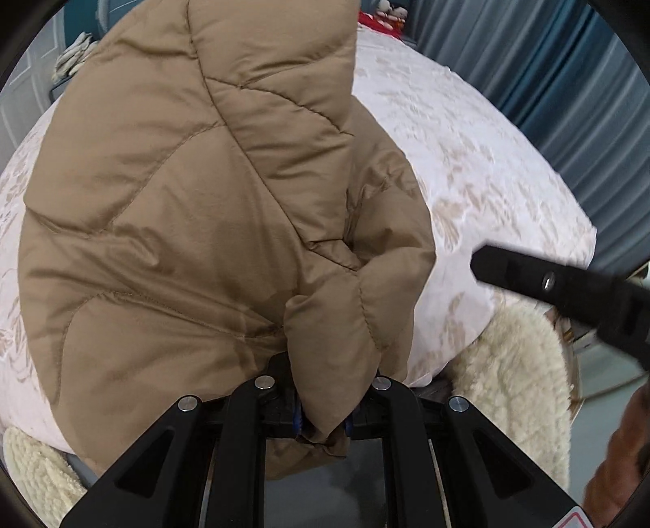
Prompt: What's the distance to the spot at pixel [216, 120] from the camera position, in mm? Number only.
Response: 80

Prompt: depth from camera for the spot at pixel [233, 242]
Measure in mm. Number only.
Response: 89

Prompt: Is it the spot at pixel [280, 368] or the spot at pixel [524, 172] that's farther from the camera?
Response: spot at pixel [524, 172]

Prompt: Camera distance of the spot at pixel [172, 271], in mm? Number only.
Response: 85

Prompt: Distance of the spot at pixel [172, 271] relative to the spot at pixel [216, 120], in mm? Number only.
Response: 63

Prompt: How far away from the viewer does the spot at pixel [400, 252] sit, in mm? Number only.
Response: 81

